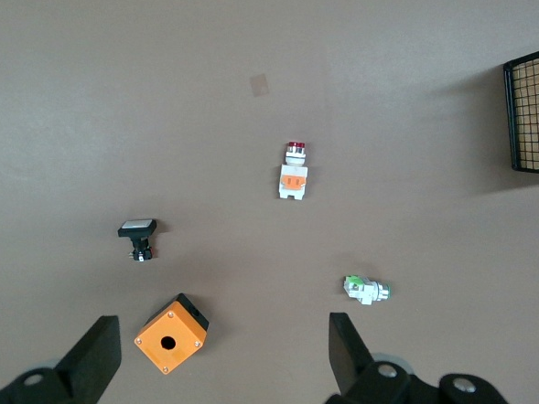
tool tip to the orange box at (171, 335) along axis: 0.326 m
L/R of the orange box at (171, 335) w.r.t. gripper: Left
